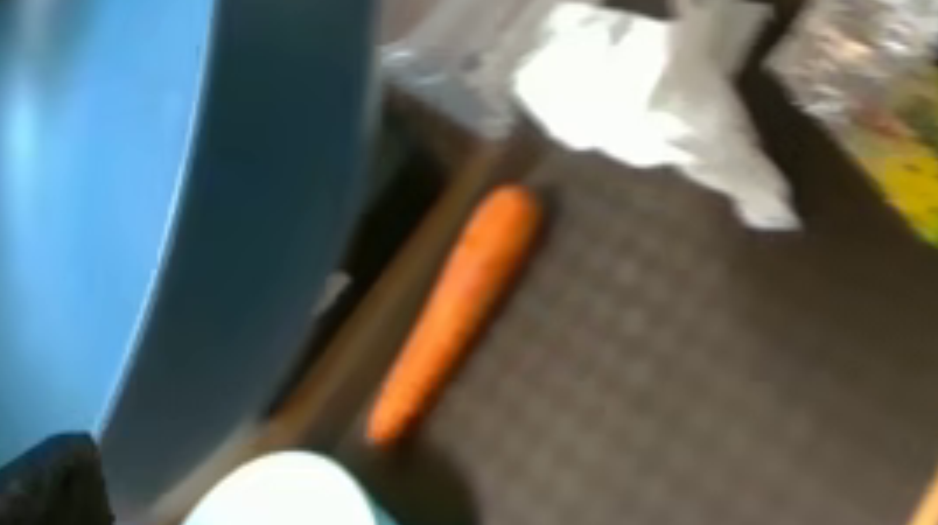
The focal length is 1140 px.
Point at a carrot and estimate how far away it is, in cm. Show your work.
Location: (509, 218)
Opposite edges: (390, 445), (523, 187)
Size in the image = sqrt((523 - 390)^2 + (445 - 187)^2) = 290 px
Physical size: about 13.0 cm
Depth = focal length * physical size / size in the image = 1140 * 13.0 / 290 = 51.1 cm
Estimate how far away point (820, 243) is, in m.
0.472
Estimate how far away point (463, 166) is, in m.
0.592
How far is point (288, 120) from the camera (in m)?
0.166
